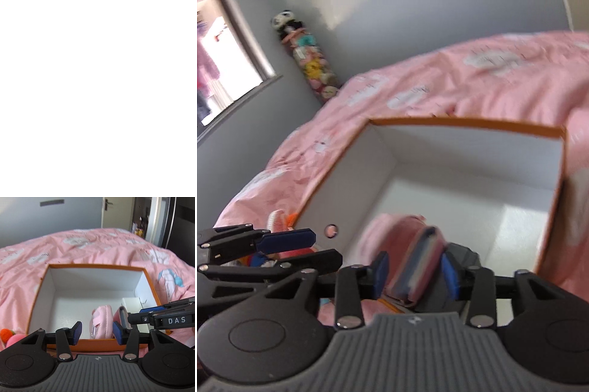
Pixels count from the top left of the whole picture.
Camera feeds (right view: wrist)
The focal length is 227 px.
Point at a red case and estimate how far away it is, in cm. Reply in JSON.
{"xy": [420, 262], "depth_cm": 19.8}
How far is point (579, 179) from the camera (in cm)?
19.7
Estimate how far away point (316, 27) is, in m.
1.562
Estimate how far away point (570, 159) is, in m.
0.220
